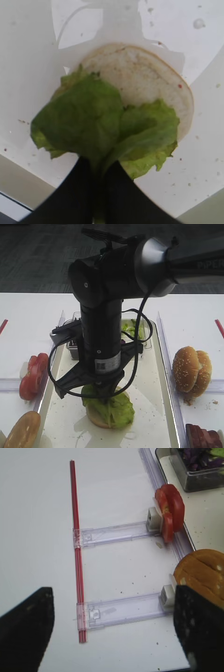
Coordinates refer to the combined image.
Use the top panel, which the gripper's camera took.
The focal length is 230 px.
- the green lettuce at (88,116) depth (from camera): 9.8 centimetres
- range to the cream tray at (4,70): 15.6 centimetres
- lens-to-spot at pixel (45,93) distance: 16.3 centimetres
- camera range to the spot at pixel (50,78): 15.8 centimetres
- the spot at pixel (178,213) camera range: 21.8 centimetres
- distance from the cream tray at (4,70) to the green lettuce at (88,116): 9.3 centimetres
